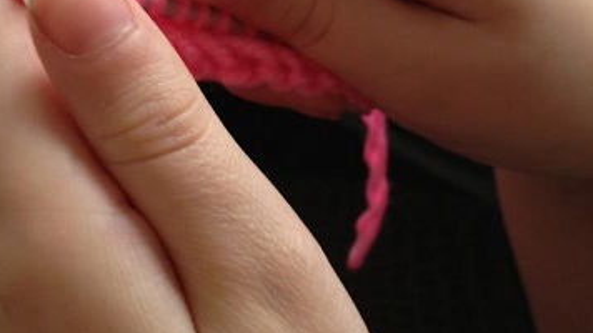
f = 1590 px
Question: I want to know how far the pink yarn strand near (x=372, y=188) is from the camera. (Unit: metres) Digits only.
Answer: 0.298

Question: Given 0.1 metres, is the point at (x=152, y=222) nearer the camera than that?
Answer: No

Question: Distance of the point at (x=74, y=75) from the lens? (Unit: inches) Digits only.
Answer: 8.7

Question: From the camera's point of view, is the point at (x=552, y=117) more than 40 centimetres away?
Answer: No

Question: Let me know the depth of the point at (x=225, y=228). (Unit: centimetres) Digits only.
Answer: 22.2

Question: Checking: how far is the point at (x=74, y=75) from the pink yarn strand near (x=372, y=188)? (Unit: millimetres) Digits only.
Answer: 93

